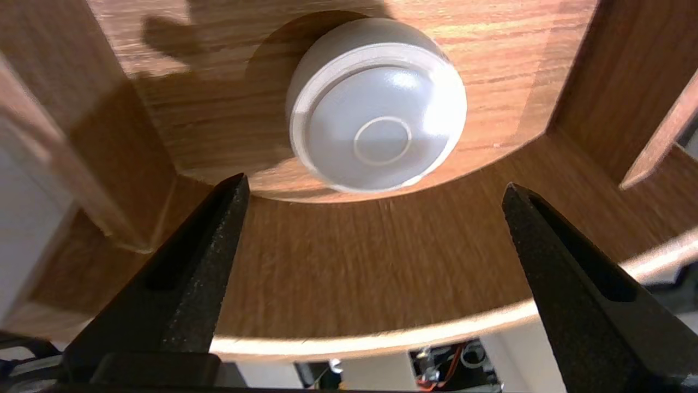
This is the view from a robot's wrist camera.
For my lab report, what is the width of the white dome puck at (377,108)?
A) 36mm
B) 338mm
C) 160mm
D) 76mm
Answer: D
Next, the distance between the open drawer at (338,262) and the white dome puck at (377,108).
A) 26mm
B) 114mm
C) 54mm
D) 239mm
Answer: B
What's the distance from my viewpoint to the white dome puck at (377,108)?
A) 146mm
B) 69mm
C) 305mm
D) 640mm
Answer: A
